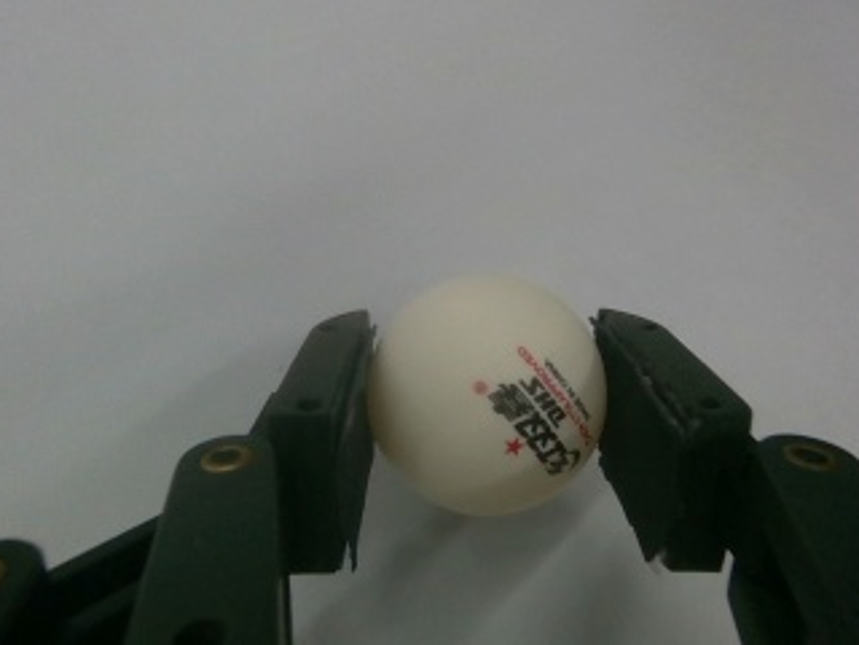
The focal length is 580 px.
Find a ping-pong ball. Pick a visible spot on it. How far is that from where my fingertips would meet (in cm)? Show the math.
Where the fingertips would meet: pixel (476, 361), depth ≈ 11.4 cm
Ping-pong ball: pixel (487, 372), depth ≈ 7.2 cm
Forward = object depth - fingertip depth = 7.2 - 11.4 = -4.2 cm
Right of the fingertips ≈ -0.2 cm
Down from the fingertips ≈ -0.1 cm
Straight-line distance = sqrt(forward^2 + right^2 + down^2) = sqrt((-4.2)^2 + (-0.2)^2 + (-0.1)^2) = 4.2 cm
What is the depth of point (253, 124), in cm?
16.9
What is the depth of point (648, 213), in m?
0.16
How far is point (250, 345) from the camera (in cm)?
13.1
